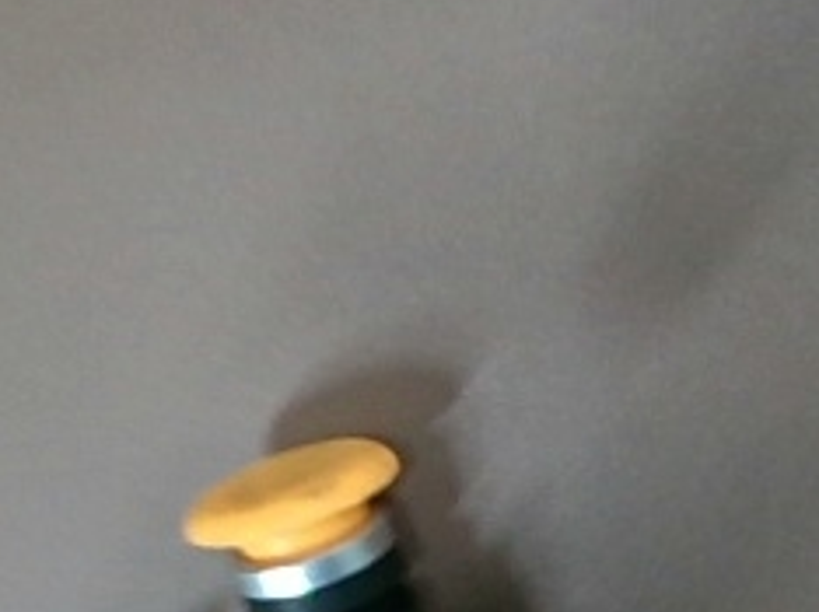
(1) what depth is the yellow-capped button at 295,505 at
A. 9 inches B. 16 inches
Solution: A
